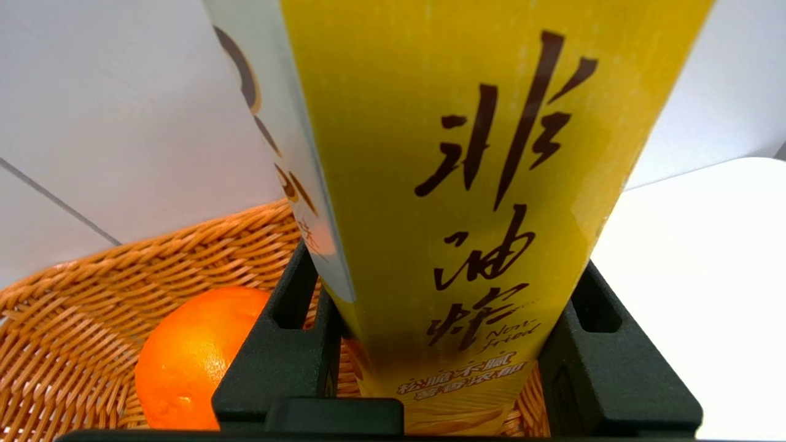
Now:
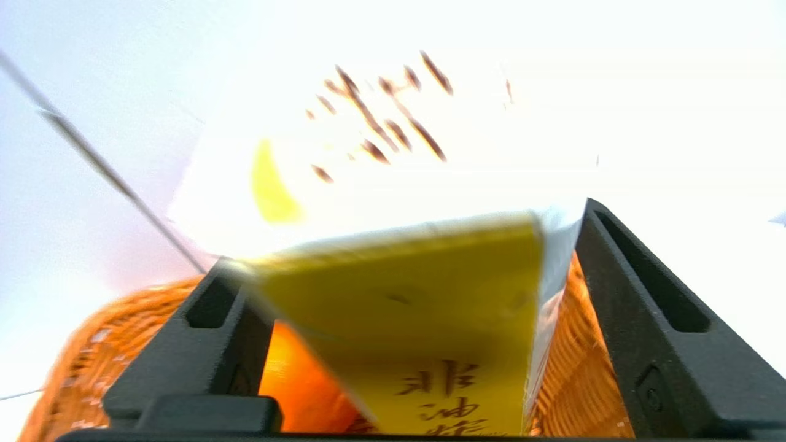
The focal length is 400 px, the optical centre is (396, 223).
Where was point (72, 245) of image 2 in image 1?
out of view
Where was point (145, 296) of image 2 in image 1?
[50, 276]
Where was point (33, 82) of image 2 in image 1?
out of view
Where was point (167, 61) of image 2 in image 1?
out of view
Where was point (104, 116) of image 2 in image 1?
out of view
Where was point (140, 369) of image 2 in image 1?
on the gripper
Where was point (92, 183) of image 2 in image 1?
out of view
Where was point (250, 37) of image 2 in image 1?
out of view
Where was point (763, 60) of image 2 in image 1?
out of view
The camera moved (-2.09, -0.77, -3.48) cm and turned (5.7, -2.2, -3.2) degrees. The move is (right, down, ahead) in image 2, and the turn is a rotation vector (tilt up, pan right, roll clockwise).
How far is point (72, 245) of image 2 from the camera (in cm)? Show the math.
Match in image 1: out of view, so can't triangulate
Depth ~ 22.8 cm
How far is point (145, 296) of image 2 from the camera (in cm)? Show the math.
Match in image 1: (50, 276)
Lens distortion: small
With the camera's turn undone = (50, 276) rotated by (-5.7, 2.2, 3.2) degrees = (67, 296)
Disparity in x = 67 - 145 = -78 px
Pixels from centre = 67 - 396 = -329 px
Depth = (focal length * move right - pixels from centre * move ahead) / disparity = (400 * (-2.09) - (-329) * (-3.48)) / (-78) = (-836 - 1144.92) / (-78) = -1980.92 / (-78) = 25.4 cm
